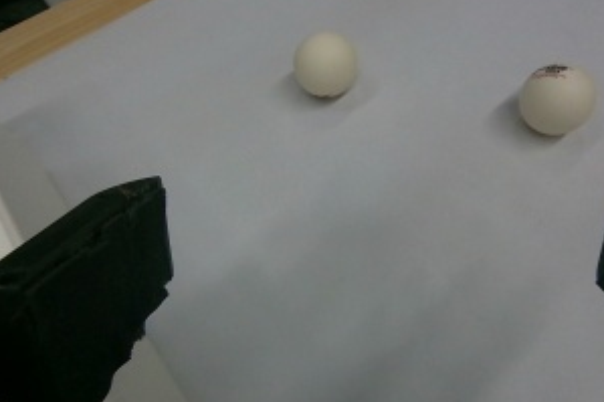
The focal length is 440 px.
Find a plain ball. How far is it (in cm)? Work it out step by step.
Position in the image: (324, 65)
Edges: (293, 65), (358, 65)
Span in the image = 358 - 293 = 65 px
Physical span ≈ 4.0 cm
Depth = focal length * physical span / span in the image = 440 * 4.0 / 65 = 27.1 cm
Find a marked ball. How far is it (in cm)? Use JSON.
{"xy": [556, 97], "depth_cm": 23.3}
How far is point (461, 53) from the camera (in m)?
0.30
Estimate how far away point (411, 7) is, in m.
0.33
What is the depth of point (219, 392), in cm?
19.4
